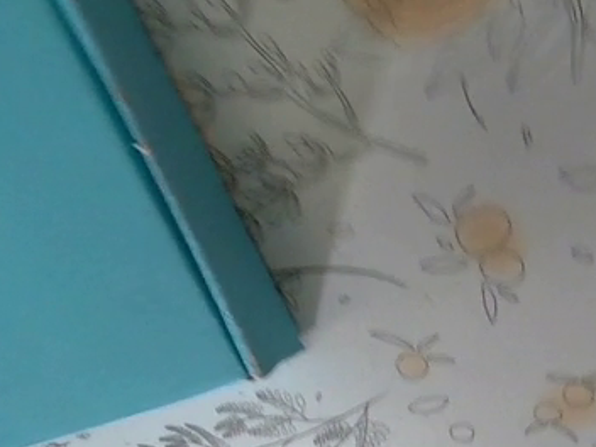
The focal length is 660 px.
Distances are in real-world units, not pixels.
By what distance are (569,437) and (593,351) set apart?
0.083 feet

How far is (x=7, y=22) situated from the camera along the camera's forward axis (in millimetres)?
165

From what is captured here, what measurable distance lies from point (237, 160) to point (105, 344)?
0.213 feet

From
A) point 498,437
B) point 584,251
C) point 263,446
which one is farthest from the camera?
point 263,446

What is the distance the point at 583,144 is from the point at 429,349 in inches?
2.46

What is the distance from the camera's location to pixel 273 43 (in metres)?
0.172

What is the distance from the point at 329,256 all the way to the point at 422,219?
1.08 inches

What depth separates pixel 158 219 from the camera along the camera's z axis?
16.5 cm

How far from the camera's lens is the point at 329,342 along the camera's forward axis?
0.191 m

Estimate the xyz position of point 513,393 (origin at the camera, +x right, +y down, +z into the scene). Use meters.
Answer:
(0.055, 0.044, 0.174)

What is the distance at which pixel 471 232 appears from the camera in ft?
0.545

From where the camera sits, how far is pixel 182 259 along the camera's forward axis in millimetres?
166

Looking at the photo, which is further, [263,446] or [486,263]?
[263,446]

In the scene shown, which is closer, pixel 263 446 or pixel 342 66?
pixel 342 66

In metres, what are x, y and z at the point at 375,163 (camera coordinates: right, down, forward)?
(0.019, -0.015, 0.171)

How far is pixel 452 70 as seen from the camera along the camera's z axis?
15.7cm

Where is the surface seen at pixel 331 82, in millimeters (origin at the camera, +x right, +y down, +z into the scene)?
(8, -34, 169)

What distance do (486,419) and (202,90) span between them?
0.383 feet

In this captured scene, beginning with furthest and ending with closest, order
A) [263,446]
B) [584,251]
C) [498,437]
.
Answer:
[263,446] > [498,437] > [584,251]

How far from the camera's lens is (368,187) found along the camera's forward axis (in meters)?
0.173

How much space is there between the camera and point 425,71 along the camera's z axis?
0.524 feet

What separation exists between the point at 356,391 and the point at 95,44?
0.118 meters
